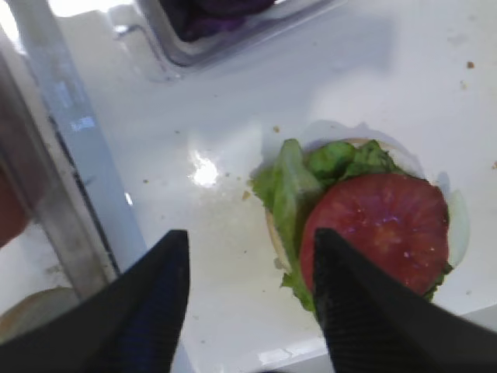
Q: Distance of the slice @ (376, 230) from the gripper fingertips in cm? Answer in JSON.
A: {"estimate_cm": 7.5}
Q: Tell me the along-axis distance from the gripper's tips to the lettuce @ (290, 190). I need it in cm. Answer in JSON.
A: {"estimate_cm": 5.2}
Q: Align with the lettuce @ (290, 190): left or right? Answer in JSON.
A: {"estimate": "right"}
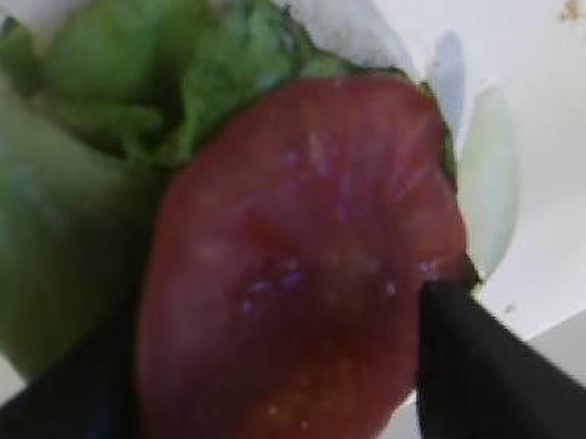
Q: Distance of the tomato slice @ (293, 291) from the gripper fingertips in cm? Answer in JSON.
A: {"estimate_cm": 2.2}
